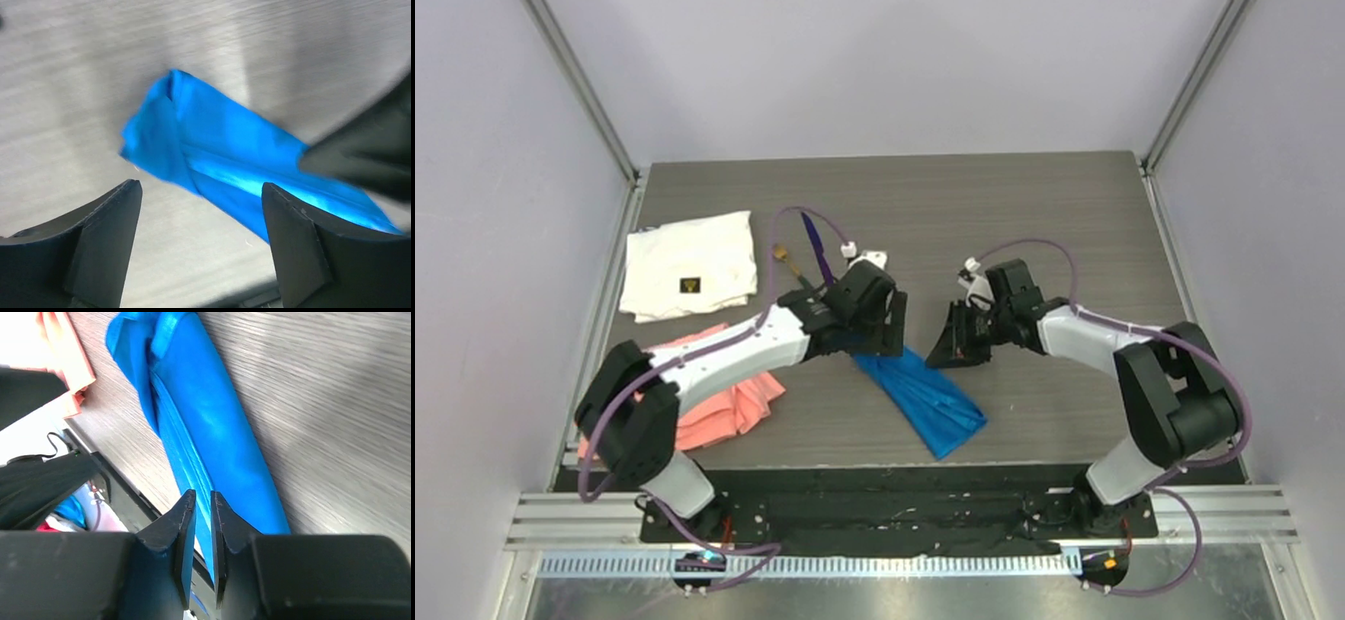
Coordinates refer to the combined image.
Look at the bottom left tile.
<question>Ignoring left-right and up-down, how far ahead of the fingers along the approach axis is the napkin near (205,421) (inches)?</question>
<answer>Estimated 1.9 in.</answer>
